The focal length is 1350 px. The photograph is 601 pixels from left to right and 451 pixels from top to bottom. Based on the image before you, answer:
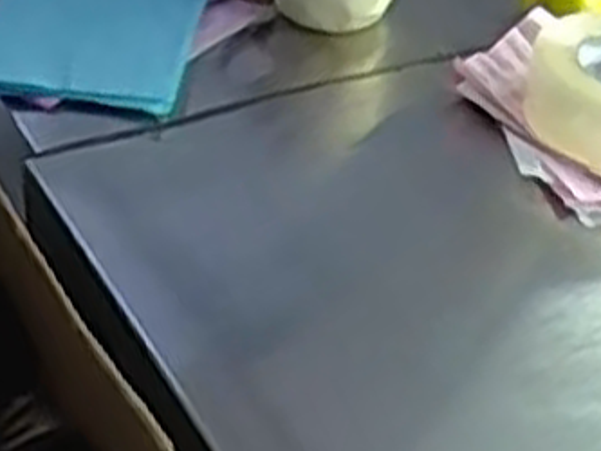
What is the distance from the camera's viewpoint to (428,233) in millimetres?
1107

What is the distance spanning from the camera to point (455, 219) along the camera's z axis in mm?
1087

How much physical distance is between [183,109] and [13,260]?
15.4 centimetres

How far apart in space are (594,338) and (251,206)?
1.297ft

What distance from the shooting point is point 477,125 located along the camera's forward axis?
38.33 inches

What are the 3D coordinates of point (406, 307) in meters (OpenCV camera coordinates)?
(0.093, 0.071, 1.173)

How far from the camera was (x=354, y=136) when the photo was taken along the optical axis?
3.373 ft

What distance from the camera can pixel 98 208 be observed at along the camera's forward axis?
960mm

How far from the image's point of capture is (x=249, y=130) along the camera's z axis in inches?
38.10

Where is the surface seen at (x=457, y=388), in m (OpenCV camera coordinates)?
(0.142, 0.147, 1.222)

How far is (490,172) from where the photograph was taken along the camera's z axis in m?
1.029

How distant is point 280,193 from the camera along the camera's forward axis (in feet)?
3.490

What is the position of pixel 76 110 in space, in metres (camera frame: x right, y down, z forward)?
(-0.148, -0.077, 0.905)

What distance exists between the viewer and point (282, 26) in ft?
3.308

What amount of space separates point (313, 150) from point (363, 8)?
0.401 ft

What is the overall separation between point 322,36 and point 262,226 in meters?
0.180
